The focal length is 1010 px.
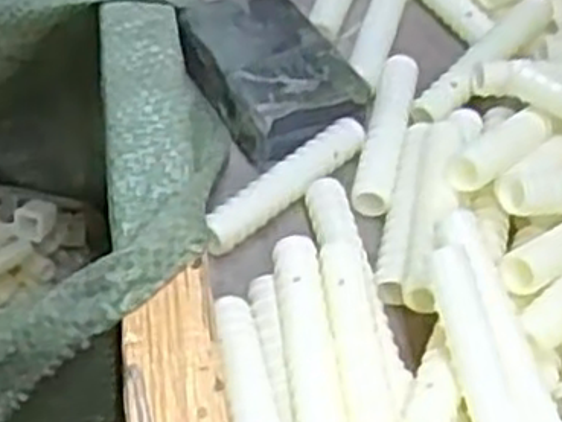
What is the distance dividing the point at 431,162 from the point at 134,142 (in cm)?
10.5

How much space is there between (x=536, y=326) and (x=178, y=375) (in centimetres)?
11.4

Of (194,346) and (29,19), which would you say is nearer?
(194,346)

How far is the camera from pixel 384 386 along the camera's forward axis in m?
0.301

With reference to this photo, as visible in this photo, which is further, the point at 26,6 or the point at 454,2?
the point at 454,2

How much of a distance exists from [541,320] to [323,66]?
0.129 m

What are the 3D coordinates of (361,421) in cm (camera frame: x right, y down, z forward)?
(2.3, 6.0, 29.1)

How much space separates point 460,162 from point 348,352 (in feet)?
0.270

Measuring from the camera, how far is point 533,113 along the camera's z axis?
386mm

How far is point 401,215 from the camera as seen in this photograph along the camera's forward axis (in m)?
0.360

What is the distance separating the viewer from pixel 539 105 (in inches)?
15.17

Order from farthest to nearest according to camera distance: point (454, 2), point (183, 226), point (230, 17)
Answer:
point (454, 2)
point (230, 17)
point (183, 226)

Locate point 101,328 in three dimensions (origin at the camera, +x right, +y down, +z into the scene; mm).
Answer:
(-55, 36, 306)

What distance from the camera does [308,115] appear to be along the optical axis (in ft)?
1.246

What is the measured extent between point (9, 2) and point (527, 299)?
9.35 inches

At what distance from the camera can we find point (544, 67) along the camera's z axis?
0.398m

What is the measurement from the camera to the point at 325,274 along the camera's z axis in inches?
12.75

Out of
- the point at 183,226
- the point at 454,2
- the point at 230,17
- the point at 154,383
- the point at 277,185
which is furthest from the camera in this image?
the point at 454,2

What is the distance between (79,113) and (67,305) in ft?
1.523

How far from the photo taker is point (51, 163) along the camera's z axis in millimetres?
773

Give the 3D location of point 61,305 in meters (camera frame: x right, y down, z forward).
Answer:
(-0.068, 0.029, 0.309)

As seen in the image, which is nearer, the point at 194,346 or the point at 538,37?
the point at 194,346

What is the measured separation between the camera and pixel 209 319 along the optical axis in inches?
12.14
